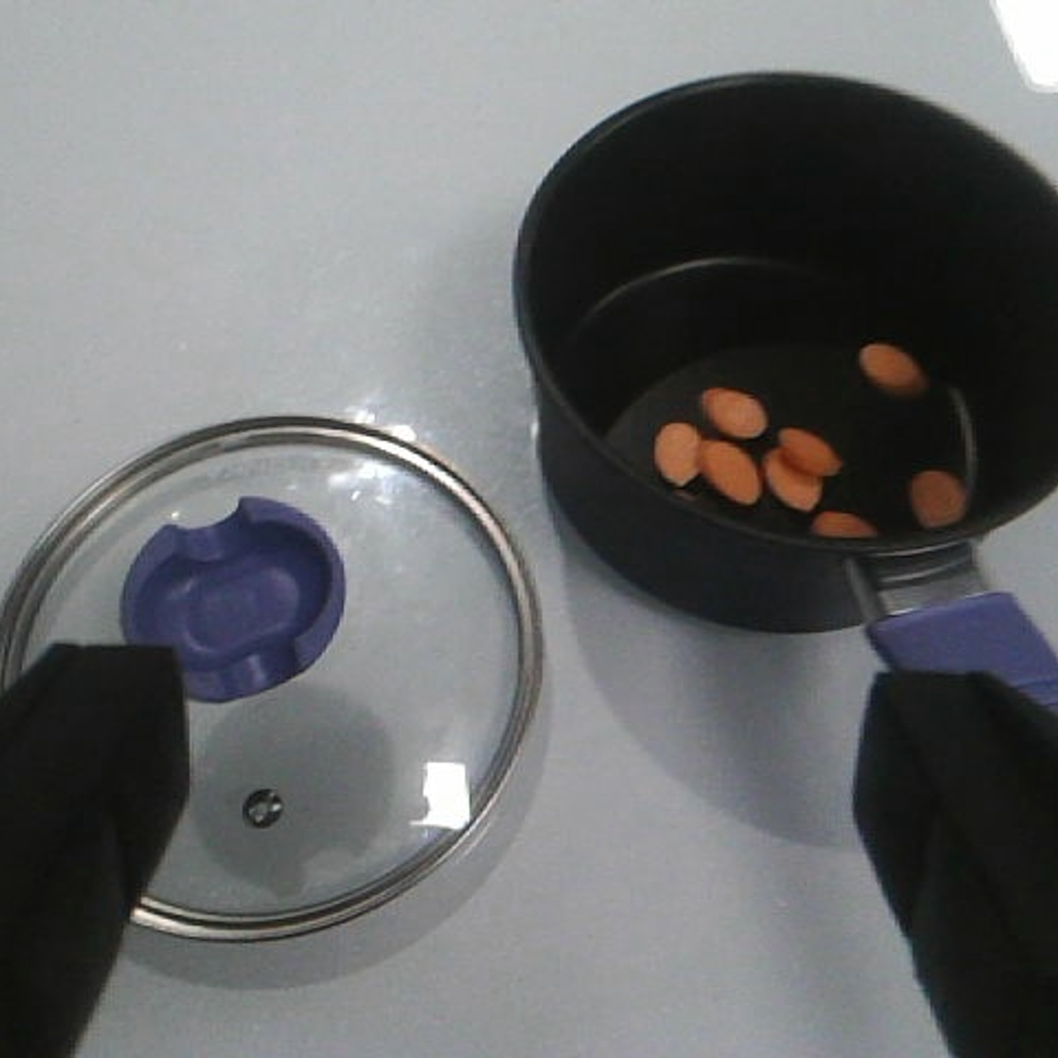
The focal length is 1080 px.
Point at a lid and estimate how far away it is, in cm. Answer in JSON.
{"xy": [340, 596], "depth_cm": 30.0}
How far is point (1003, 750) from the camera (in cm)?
8.9
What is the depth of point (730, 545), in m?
0.283
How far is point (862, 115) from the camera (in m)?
0.351
